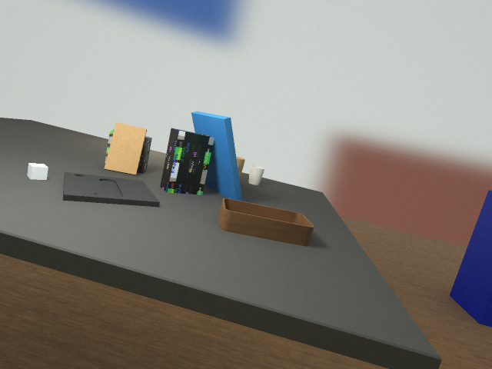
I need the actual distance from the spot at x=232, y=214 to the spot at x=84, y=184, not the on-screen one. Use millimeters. 298 mm
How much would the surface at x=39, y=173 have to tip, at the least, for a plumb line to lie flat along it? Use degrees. 0°
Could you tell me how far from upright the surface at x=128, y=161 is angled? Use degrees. 22°
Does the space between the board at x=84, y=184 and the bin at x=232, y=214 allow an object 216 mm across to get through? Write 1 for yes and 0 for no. 0
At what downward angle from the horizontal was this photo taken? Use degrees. 9°
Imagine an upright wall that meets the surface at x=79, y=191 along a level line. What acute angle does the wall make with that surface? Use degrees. 89°
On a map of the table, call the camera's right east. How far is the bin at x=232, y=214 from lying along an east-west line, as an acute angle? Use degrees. 6°
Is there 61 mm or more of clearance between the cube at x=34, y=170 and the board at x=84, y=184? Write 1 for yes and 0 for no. 0
